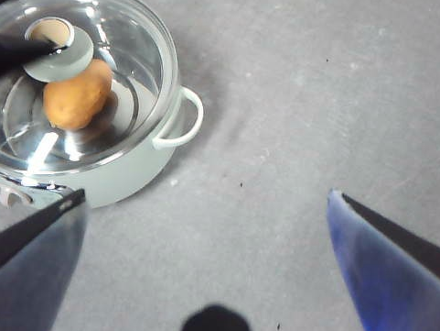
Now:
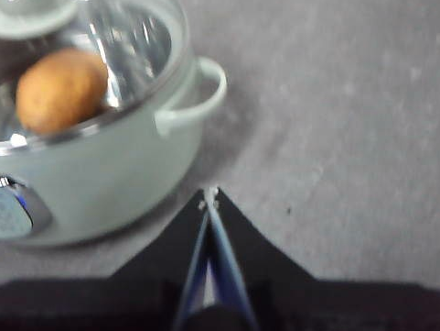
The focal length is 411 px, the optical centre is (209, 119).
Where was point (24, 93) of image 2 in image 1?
[50, 99]
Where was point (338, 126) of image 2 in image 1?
[285, 115]
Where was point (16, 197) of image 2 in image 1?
[61, 194]
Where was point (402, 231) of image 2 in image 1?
[314, 202]
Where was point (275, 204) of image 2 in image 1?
[232, 179]
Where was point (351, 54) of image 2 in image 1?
[308, 44]
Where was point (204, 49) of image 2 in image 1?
[187, 28]
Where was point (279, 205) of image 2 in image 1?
[235, 179]
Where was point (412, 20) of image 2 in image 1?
[364, 10]
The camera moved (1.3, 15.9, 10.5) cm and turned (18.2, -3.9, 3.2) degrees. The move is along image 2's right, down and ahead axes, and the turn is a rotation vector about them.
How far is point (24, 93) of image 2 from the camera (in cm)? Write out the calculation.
Match in image 1: (50, 99)
Lens distortion: small
Corrected for the turn = (50, 99) rotated by (-18.2, 3.9, -3.2) degrees = (79, 240)
Disparity in y = 240 - 93 = 147 px
Pixels from centre = 240 - 119 = 121 px
Depth = (focal length * move down - pixels from centre * move ahead) / disparity = (411 * 15.9 - 121 * 10.5) / 147 = (6534.9 - 1270.5) / 147 = 5264.4 / 147 = 35.8 cm
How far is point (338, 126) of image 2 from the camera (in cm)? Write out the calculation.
Match in image 1: (285, 115)
Lens distortion: small
Corrected for the turn = (285, 115) rotated by (-18.2, 3.9, -3.2) degrees = (322, 245)
Disparity in y = 245 - 126 = 119 px
Pixels from centre = 245 - 119 = 126 px
Depth = (focal length * move down - pixels from centre * move ahead) / disparity = (411 * 15.9 - 126 * 10.5) / 119 = (6534.9 - 1323) / 119 = 5211.9 / 119 = 43.8 cm
